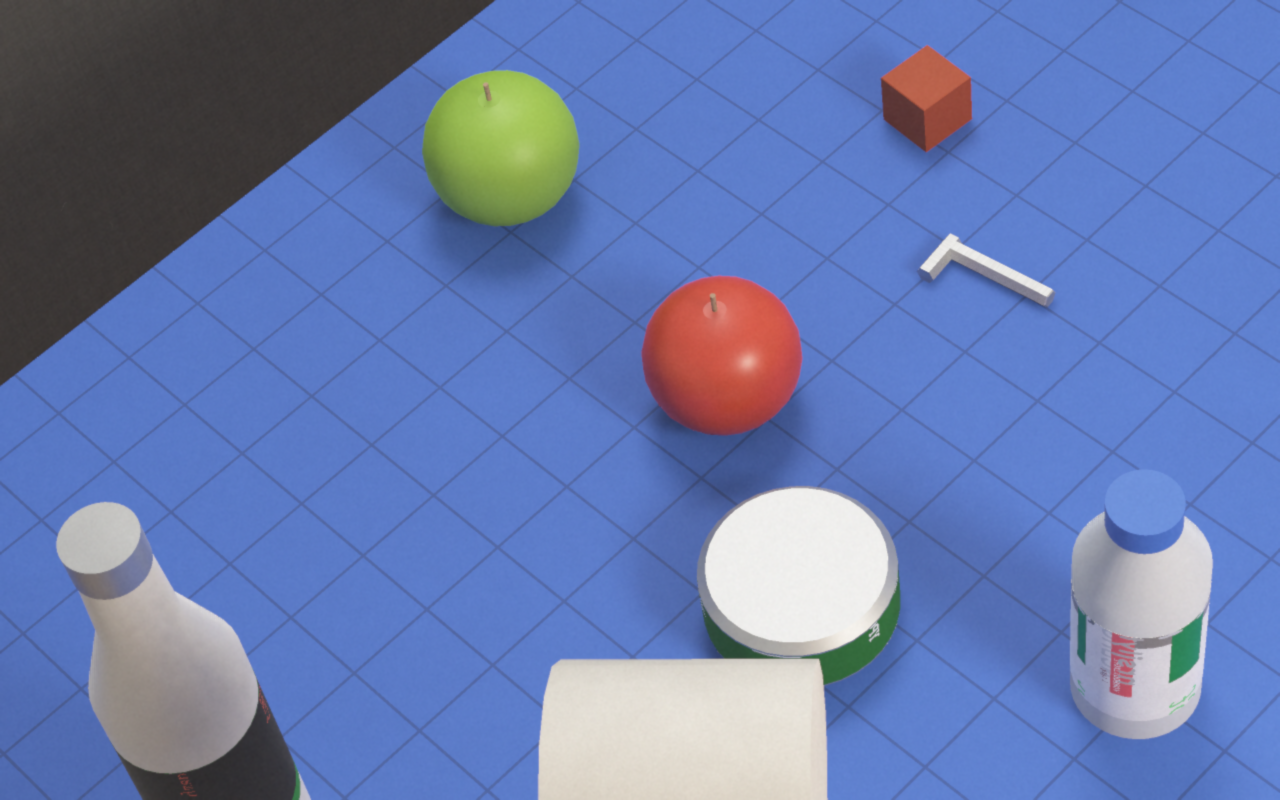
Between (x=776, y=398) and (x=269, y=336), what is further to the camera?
(x=269, y=336)

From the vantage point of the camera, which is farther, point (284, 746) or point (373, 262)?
point (373, 262)

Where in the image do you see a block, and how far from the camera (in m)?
(926, 98), 1.303 m

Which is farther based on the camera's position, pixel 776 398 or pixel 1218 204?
pixel 1218 204

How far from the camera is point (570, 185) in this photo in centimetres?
133.8

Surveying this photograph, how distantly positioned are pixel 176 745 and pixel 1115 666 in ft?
1.203

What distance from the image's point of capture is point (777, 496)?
3.846 ft

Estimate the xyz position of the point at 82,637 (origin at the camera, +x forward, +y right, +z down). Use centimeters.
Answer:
(121.4, -24.7, 10.5)

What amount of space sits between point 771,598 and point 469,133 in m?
0.282

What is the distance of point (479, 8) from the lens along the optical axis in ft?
6.552

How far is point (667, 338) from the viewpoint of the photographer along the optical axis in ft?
3.934

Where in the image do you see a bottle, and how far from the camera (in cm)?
[1139,609], 104.7 cm

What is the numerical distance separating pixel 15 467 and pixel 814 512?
0.382 m

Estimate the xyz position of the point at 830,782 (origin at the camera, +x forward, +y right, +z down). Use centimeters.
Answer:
(112.7, 7.8, 15.8)

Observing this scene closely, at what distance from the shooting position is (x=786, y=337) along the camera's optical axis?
3.946 feet

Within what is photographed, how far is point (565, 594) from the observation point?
119.7 cm

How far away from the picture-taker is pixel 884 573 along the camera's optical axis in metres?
1.143

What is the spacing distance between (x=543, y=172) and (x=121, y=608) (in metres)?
0.389

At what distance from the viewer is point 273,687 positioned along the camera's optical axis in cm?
118.6
